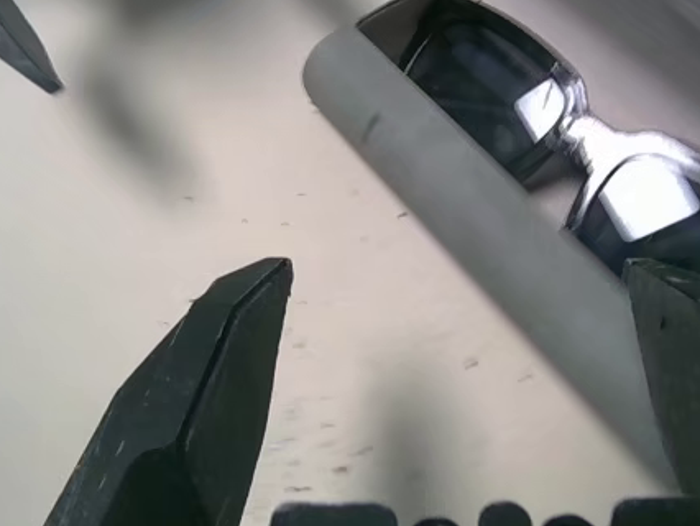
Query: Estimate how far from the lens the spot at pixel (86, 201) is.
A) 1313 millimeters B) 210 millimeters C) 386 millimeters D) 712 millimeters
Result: B)
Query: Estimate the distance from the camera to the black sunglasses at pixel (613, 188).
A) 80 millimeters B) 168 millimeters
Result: B)
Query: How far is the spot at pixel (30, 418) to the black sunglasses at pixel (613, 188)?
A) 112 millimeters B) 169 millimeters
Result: B)
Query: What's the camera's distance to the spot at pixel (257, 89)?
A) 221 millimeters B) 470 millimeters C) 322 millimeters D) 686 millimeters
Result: A)
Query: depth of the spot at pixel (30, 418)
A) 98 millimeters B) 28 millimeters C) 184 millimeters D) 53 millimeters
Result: C)
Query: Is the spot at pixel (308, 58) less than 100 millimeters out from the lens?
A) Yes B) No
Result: B)
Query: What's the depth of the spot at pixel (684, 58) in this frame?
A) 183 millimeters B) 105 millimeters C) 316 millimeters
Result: A)
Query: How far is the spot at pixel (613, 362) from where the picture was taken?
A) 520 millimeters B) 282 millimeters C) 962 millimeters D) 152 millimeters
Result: D)
